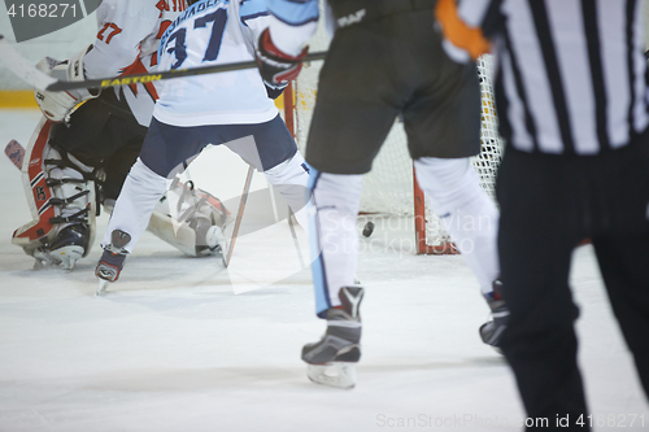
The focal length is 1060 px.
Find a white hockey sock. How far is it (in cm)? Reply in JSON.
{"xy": [334, 235], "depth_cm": 328.8}
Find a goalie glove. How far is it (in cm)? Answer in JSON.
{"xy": [68, 97], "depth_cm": 482.0}
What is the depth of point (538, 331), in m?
2.556
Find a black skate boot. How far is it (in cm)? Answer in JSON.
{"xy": [338, 343], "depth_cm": 328.5}
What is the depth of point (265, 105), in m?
4.319
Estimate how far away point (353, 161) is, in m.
3.230
